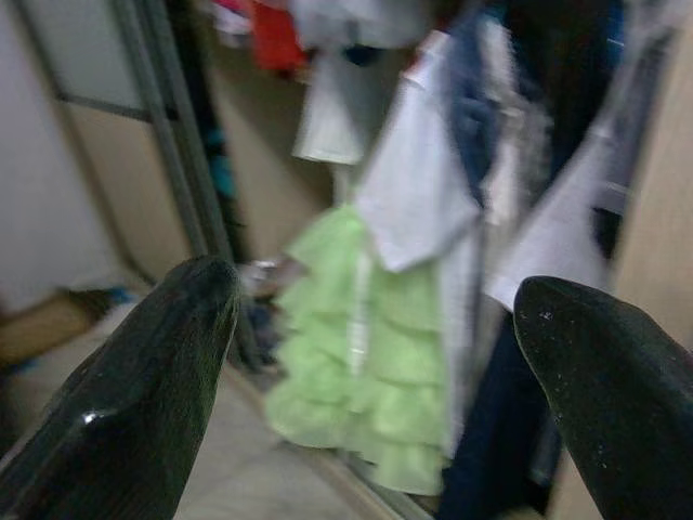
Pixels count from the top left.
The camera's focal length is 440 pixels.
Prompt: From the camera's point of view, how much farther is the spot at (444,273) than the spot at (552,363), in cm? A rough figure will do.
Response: 36 cm

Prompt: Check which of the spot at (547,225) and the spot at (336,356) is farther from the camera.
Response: the spot at (336,356)

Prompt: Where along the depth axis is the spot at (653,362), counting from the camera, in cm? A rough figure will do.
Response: 6 cm

